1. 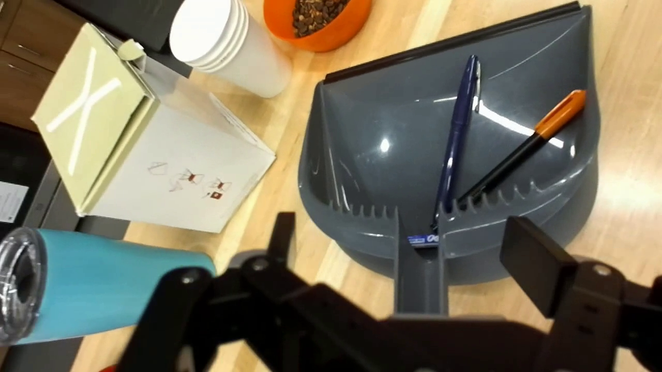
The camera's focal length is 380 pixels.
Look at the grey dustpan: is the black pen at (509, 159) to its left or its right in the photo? Right.
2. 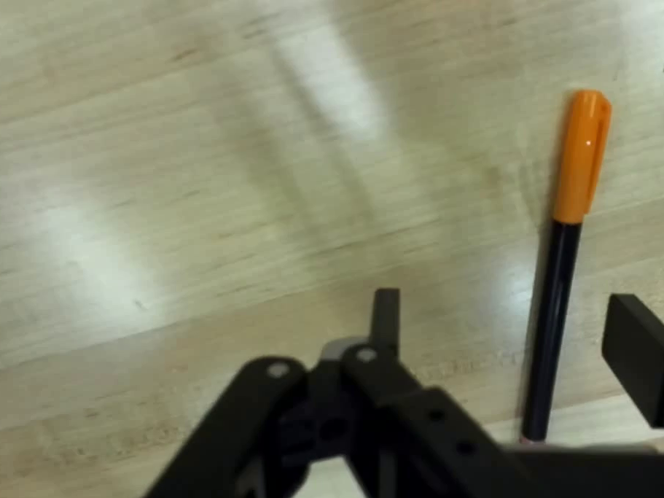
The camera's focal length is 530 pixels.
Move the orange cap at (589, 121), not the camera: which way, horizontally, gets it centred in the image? Left.
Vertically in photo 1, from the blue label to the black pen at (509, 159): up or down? Up.
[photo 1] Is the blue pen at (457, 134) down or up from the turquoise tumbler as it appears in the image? Up.
